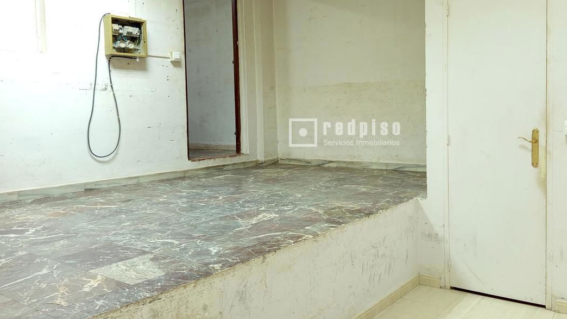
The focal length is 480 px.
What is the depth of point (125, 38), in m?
4.231
